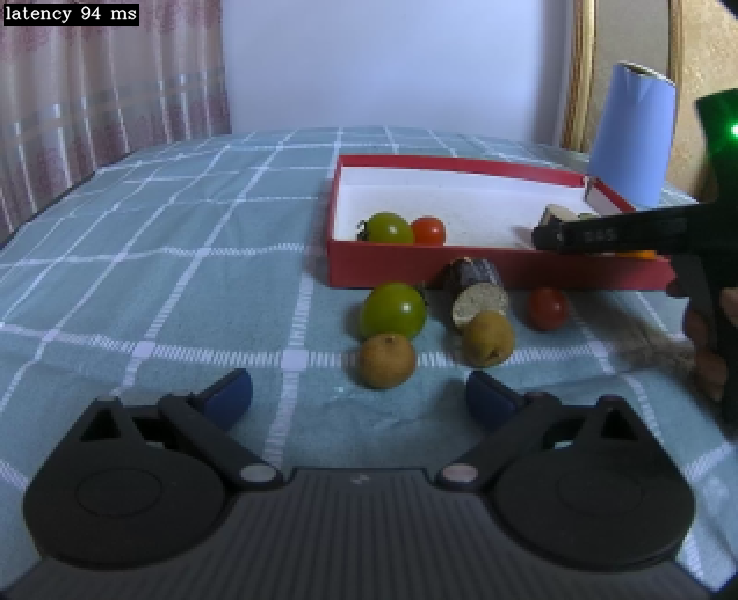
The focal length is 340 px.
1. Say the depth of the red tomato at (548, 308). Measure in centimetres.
17.9
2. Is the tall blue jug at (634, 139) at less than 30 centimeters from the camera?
No
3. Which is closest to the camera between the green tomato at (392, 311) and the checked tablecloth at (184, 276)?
green tomato
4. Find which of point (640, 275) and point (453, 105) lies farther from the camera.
point (453, 105)
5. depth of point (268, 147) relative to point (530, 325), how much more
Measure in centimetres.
30.7
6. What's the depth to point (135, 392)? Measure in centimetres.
14.2
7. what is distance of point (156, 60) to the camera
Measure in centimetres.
80.5
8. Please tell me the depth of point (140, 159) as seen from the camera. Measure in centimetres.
54.4
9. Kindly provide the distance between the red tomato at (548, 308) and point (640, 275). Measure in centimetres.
12.2
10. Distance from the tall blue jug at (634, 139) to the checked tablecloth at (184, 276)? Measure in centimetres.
61.4
